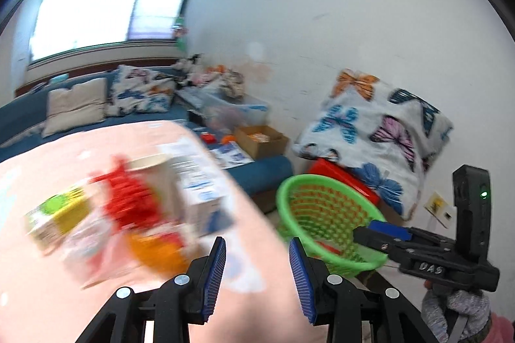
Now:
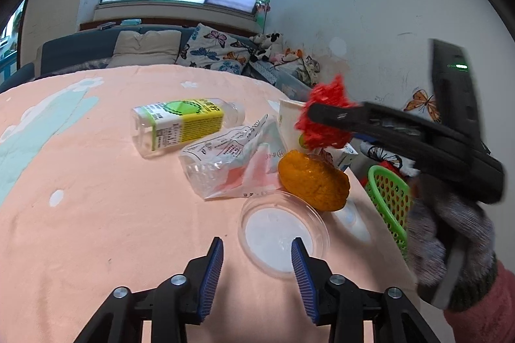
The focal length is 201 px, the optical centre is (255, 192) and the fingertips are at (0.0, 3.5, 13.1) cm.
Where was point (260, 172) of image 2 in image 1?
[118, 253]
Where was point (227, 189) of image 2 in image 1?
[94, 275]
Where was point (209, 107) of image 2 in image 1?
[73, 195]
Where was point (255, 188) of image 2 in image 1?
[117, 269]
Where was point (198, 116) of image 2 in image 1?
[64, 209]
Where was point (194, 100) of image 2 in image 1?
[65, 190]
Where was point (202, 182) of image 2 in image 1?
[77, 273]
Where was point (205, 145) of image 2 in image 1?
[73, 237]
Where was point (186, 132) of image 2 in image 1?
[63, 224]
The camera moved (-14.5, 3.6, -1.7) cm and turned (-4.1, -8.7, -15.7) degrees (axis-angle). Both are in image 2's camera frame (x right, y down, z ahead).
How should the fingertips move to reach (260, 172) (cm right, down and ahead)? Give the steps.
Match in image 1: (118, 253)
Lens distortion: too large to triangulate
Depth by eye ≈ 22.8 cm
Right of the camera = (x - centre x) · depth / focal length = (260 - 255) · 22.8 / 201 = 0.6 cm
Down from the camera = (y - centre y) · depth / focal length = (172 - 192) · 22.8 / 201 = -2.3 cm
Offset = (right, down, depth) - fingertips = (0.6, -2.3, 22.8) - (0.0, 3.5, 13.1) = (0.6, -5.8, 9.7) cm
If I closed now, would that point be between the fingertips? no
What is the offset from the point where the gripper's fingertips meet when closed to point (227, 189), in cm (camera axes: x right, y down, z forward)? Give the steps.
Match in image 1: (94, 275)
Lens distortion: too large to triangulate
Depth by eye ≈ 20.2 cm
Right of the camera = (x - centre x) · depth / focal length = (227 - 255) · 20.2 / 201 = -2.8 cm
Down from the camera = (y - centre y) · depth / focal length = (189 - 192) · 20.2 / 201 = -0.3 cm
Offset = (right, down, depth) - fingertips = (-2.8, -0.3, 20.2) - (0.0, 3.5, 13.1) = (-2.8, -3.8, 7.1) cm
If I closed now, would that point be between the fingertips? no
